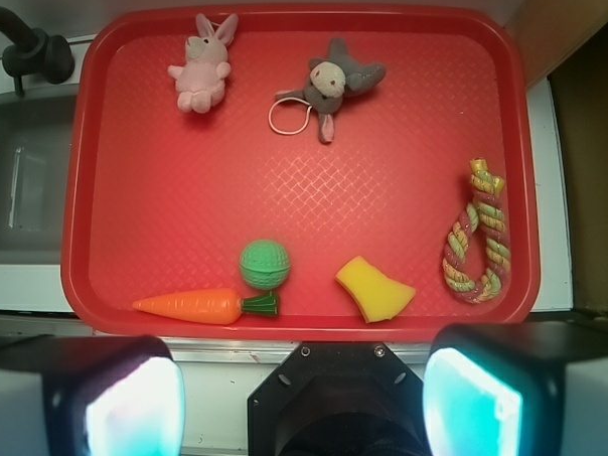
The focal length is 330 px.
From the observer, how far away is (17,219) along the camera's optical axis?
0.298 metres

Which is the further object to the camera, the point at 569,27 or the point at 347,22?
the point at 347,22

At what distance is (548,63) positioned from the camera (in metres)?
0.272

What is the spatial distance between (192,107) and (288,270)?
0.529 ft

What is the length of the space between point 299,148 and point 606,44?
276mm

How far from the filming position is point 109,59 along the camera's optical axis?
12.33 inches

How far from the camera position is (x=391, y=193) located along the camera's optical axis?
29.9cm

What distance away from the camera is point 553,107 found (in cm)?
31.7

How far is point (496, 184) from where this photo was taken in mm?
280

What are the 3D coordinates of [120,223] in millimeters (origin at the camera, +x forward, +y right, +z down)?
(295, -168, -4)

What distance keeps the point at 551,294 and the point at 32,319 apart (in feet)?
1.594

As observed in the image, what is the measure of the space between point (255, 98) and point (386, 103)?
12.2 centimetres

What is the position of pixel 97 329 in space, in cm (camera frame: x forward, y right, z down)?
(27.4, -18.0, 8.8)

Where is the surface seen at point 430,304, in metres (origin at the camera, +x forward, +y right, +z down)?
(0.287, 0.110, 0.066)

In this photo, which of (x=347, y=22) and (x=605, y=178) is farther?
(x=347, y=22)

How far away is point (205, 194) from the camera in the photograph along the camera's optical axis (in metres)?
0.298

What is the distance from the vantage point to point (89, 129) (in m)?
0.296

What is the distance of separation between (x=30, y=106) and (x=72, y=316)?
218mm

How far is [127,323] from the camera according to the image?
27.4cm

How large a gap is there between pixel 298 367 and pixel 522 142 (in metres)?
0.278
